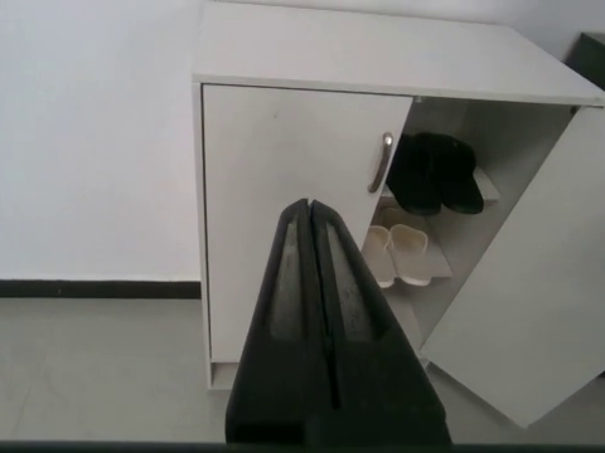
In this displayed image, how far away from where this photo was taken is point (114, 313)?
108.0 centimetres

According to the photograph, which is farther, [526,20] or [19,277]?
[19,277]

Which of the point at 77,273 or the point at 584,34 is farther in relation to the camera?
the point at 77,273

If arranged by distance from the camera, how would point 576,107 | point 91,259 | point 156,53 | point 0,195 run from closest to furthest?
1. point 576,107
2. point 156,53
3. point 0,195
4. point 91,259

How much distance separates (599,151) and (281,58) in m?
0.442

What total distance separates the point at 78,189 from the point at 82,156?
88 mm

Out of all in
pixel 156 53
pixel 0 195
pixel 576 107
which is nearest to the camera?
pixel 576 107

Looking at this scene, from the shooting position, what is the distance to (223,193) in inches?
21.49

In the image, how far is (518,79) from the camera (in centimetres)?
55.3

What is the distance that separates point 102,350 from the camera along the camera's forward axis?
101.2cm

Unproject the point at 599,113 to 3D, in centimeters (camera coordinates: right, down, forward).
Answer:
(38.2, -14.6, 55.5)

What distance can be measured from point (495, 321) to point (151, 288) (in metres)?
0.838

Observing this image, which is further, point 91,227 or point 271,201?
point 91,227

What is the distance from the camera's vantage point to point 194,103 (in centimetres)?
44.1

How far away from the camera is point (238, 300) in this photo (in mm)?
723

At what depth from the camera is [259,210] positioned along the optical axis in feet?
1.905

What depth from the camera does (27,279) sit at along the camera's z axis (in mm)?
1029

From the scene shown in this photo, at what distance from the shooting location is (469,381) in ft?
3.064

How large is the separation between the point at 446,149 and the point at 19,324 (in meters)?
1.107

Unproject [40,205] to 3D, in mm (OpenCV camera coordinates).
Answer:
(-586, -47, 880)

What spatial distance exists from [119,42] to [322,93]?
0.422 metres

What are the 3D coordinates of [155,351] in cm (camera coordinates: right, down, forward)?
(-38.0, 32.4, 103.2)

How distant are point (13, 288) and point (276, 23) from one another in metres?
0.970
